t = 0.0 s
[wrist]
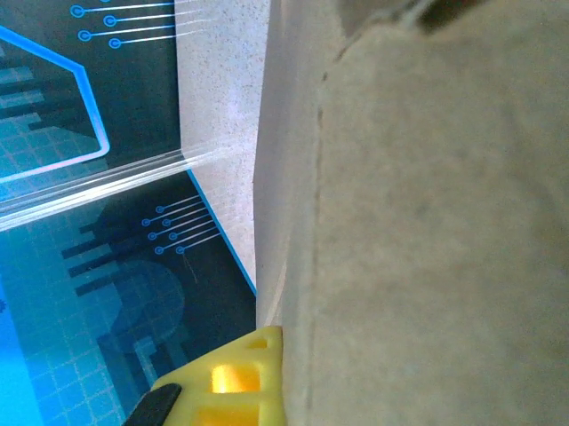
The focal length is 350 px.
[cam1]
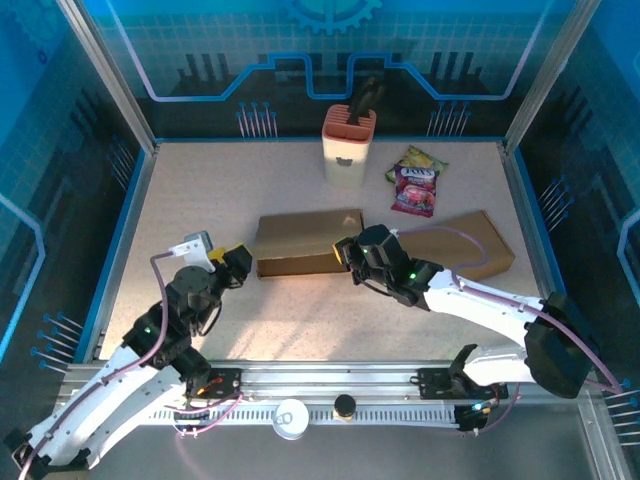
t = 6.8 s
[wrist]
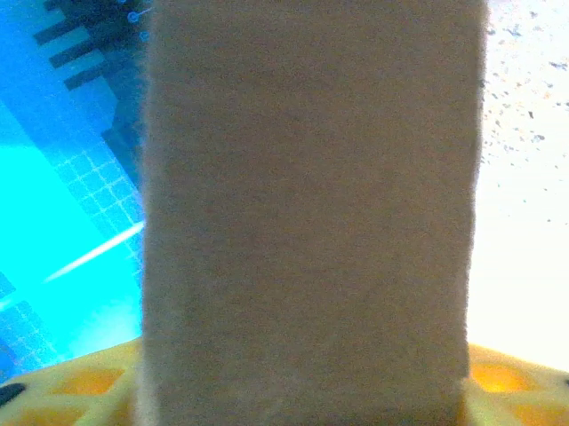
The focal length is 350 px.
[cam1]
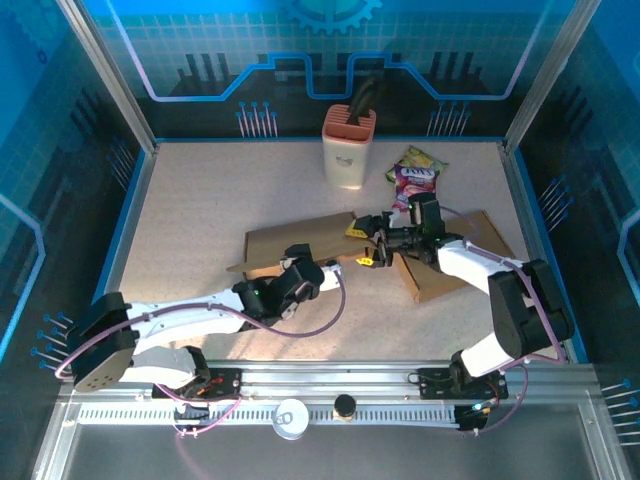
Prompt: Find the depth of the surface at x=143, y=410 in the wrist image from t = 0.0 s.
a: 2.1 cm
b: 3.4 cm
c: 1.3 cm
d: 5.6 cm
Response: d

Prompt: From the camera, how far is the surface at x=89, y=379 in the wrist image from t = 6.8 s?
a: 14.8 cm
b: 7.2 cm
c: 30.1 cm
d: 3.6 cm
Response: b

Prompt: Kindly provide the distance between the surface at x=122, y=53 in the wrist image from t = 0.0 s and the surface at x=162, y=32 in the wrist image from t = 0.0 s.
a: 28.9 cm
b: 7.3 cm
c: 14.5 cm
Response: b

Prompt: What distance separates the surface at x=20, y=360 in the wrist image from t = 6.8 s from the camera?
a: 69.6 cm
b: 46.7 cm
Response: a

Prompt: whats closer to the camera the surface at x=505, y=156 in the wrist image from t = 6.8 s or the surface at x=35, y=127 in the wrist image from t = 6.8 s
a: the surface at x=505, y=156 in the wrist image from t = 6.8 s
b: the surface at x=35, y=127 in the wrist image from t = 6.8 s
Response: a

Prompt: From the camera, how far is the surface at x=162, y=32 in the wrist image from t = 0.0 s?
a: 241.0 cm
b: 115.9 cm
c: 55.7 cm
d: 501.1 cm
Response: c

